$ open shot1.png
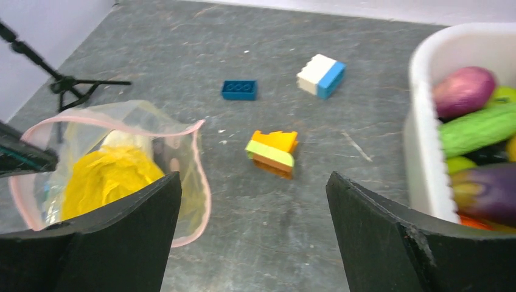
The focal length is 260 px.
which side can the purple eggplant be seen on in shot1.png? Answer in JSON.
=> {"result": "right"}
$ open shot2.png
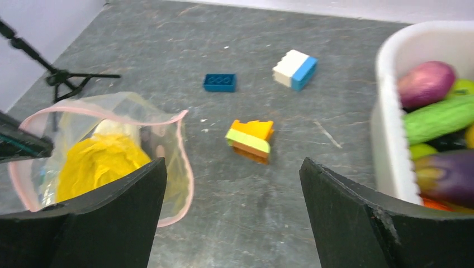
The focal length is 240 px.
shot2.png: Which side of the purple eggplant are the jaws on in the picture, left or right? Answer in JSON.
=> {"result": "left"}
